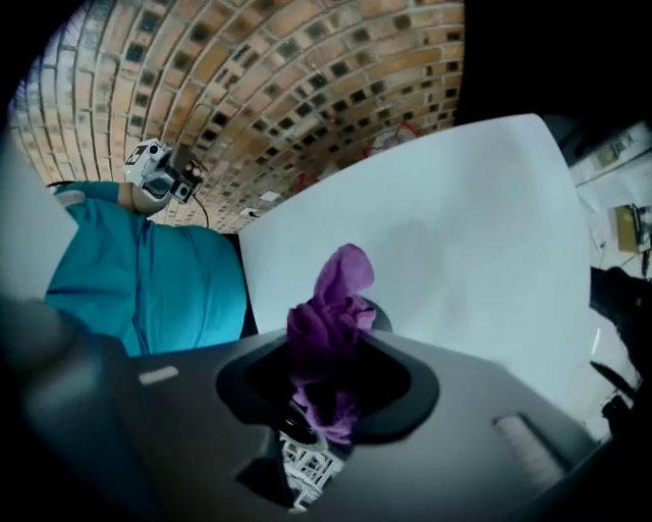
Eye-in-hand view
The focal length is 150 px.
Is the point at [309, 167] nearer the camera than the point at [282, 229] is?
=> no
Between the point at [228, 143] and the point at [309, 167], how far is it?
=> The distance is about 15.2 in.
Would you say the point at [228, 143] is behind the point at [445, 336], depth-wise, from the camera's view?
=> yes
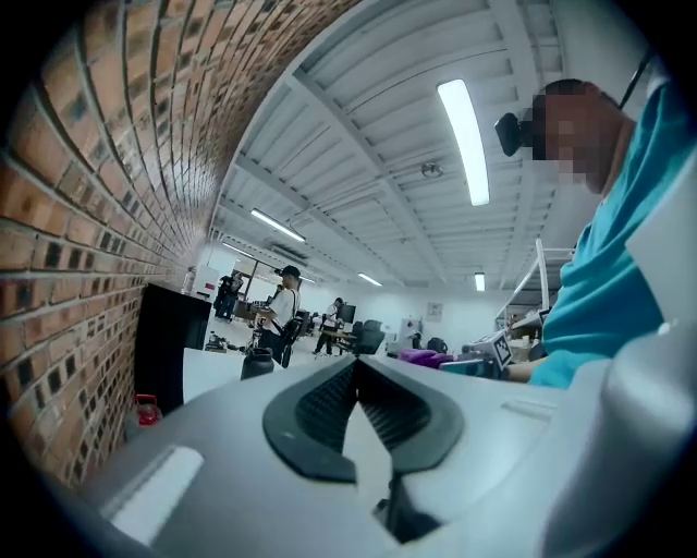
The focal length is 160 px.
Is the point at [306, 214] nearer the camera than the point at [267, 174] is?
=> no
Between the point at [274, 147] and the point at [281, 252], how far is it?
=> The distance is about 141.6 in.
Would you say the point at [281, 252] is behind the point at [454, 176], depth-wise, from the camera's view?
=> yes
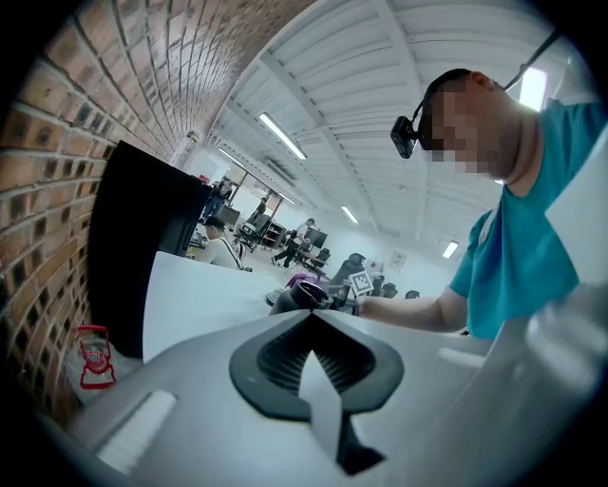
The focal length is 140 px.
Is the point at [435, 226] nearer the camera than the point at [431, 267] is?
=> yes
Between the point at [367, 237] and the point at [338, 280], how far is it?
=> The distance is about 111.7 in.
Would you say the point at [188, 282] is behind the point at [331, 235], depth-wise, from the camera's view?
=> no
